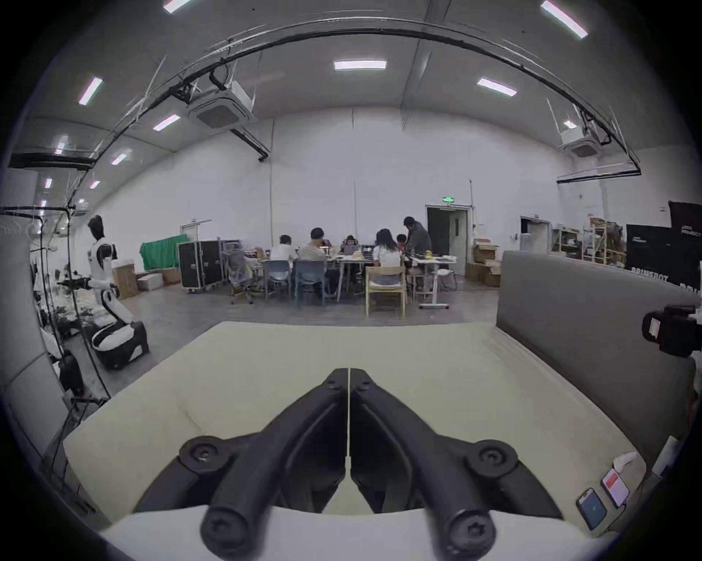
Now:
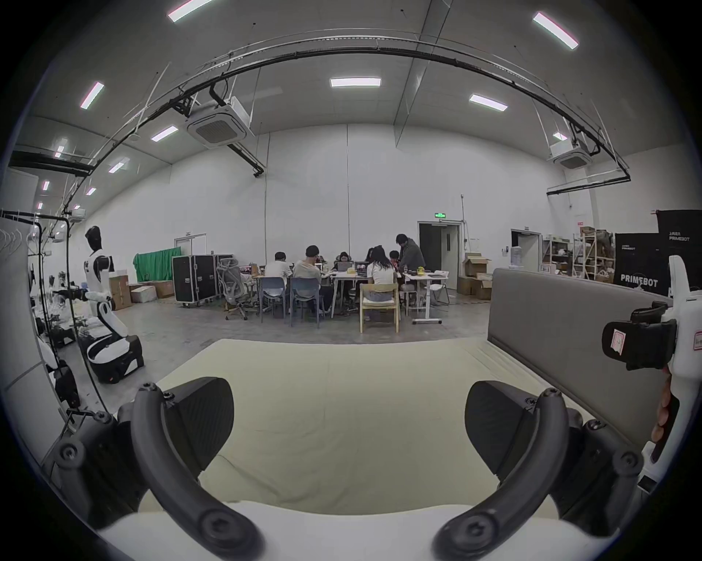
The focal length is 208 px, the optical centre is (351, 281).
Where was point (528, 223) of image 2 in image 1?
[538, 211]
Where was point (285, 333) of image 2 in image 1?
[290, 317]
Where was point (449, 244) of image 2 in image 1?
[458, 229]
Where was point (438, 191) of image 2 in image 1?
[447, 175]
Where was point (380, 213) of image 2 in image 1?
[387, 197]
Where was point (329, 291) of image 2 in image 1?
[335, 274]
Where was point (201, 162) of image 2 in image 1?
[205, 149]
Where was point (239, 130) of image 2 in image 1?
[241, 115]
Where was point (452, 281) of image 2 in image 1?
[460, 266]
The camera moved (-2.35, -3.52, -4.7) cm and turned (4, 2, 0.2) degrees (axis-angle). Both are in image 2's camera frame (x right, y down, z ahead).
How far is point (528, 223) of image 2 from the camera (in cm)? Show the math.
Same point in image 1: (538, 211)
Lens distortion: too large to triangulate
Depth ≈ 591.2 cm
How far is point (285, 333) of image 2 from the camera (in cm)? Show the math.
Same point in image 1: (290, 317)
Lens distortion: small
With the camera's turn undone = (290, 317) rotated by (-4, -2, -0.2) degrees = (281, 333)
Parallax in x = 281 − 285 = -4 px, too small to triangulate
Depth ≈ 290.1 cm
